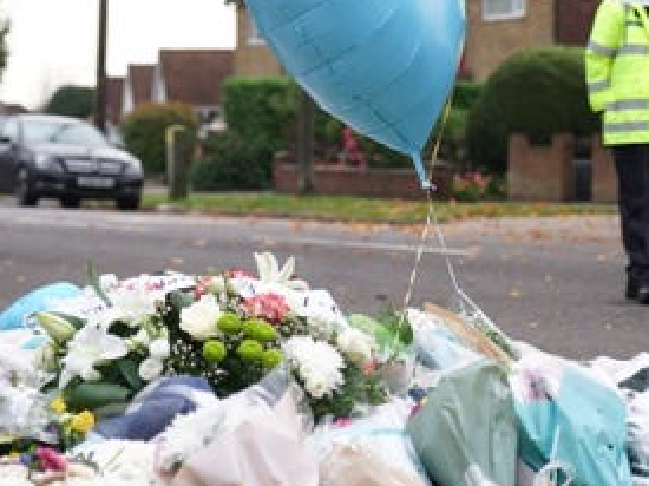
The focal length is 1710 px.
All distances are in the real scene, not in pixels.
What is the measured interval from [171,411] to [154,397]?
7cm

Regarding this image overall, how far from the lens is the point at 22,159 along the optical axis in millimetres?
27460

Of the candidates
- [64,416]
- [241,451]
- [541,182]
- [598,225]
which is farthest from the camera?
[541,182]

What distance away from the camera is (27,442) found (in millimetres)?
4580

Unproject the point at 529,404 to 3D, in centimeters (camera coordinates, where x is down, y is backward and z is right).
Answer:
(41, -432, 52)

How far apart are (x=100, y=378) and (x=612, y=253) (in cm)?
1013

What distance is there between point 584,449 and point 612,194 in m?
21.8

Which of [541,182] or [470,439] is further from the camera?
[541,182]

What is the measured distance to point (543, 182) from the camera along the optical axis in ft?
85.8

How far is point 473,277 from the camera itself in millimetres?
11776

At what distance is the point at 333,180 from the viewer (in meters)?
30.0

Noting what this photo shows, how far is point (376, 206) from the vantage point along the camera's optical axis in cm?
2367

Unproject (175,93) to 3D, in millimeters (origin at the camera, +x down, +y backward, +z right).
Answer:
(-6326, -72620, -6257)

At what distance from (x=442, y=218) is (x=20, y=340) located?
16.6 m

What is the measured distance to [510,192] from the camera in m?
26.8

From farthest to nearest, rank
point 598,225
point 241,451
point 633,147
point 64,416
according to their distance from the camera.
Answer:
point 598,225 → point 633,147 → point 64,416 → point 241,451

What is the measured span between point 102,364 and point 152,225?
50.6 ft

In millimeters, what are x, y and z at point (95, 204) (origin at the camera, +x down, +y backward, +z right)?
(-687, -30275, -3993)

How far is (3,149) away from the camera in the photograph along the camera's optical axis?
2828cm

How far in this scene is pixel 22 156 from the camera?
2747 centimetres

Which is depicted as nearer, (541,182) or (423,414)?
(423,414)

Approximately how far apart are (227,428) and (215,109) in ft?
209

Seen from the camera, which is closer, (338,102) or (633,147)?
(338,102)
